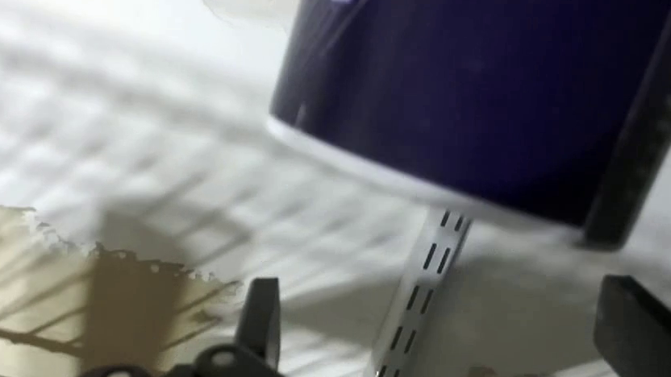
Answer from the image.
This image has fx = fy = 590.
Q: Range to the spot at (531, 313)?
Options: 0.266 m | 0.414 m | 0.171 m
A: 0.414 m
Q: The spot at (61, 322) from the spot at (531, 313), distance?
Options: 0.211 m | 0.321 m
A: 0.321 m
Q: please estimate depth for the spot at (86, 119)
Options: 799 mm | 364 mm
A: 364 mm
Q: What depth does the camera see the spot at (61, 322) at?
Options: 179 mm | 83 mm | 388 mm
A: 388 mm
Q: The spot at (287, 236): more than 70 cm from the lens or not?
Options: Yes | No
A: No
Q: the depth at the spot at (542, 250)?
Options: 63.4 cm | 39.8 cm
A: 39.8 cm
